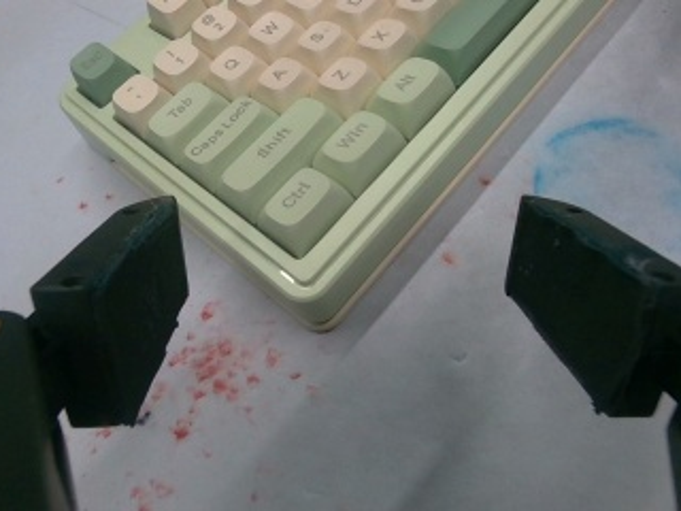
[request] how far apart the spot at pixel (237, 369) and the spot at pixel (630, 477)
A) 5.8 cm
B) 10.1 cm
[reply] B)
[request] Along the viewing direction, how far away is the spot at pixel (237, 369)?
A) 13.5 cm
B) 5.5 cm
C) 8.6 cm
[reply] A)
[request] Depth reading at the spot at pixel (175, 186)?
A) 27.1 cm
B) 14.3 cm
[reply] B)
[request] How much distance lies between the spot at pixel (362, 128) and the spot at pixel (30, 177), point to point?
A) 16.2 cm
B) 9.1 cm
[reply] A)
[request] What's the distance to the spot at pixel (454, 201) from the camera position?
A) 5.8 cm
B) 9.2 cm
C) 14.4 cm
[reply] C)
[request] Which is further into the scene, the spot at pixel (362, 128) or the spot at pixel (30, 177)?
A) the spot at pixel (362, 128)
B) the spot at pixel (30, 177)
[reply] B)
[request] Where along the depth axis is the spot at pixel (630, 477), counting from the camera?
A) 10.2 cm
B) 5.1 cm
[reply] A)
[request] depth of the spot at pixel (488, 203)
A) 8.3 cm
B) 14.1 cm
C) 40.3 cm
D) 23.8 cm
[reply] B)
